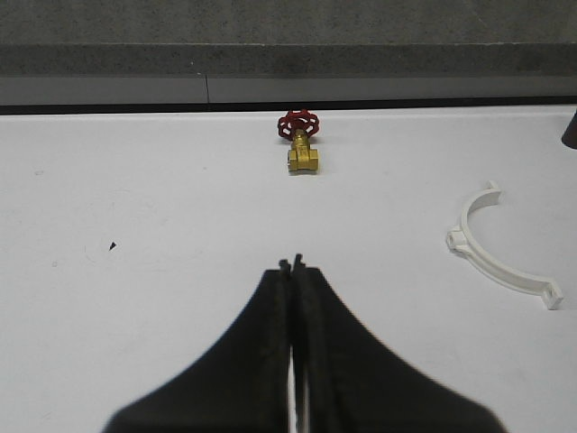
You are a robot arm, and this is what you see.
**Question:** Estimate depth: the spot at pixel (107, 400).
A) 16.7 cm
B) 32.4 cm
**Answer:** B

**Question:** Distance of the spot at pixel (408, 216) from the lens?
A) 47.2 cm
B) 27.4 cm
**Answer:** A

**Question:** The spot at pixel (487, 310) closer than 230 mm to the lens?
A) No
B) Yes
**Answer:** A

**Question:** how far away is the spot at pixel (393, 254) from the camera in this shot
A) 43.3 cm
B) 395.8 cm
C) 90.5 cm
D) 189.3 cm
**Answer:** A

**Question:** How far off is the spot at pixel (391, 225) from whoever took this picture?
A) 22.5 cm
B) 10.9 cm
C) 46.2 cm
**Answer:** C

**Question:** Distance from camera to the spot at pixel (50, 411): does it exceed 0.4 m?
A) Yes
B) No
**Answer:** B

